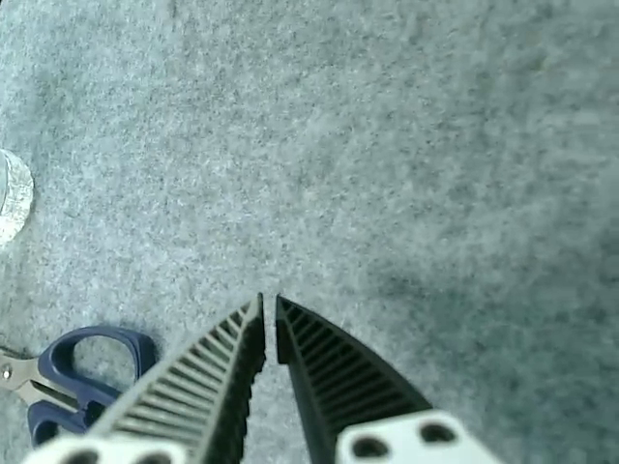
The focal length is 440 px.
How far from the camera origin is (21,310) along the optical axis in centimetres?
22.9

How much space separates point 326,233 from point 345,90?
0.05 metres

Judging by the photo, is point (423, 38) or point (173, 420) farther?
point (423, 38)

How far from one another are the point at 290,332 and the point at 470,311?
0.181 ft

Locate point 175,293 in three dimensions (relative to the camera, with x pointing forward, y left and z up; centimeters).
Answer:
(17.5, 4.9, -2.6)

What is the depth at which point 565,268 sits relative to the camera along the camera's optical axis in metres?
0.12

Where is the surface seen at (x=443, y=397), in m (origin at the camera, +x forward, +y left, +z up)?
(0.129, -0.042, -0.050)

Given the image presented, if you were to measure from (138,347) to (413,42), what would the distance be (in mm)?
156

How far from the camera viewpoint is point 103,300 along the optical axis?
201 millimetres

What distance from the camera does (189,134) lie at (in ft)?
0.60

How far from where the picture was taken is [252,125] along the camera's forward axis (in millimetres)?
170

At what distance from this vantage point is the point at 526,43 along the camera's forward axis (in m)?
0.13

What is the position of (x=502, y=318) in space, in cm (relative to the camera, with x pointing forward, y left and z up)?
(12.3, -5.6, -2.5)

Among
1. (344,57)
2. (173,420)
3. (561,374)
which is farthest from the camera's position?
(344,57)

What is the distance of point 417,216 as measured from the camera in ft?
0.45

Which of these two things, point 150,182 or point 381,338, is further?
point 150,182

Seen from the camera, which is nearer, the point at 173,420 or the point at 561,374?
the point at 173,420

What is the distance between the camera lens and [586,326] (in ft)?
0.37

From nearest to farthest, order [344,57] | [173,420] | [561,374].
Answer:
[173,420], [561,374], [344,57]

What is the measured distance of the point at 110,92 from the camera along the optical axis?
210 millimetres

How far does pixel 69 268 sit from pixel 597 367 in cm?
21.4

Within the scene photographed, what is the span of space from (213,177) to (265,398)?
8.5 cm

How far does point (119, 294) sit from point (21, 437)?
0.10 m
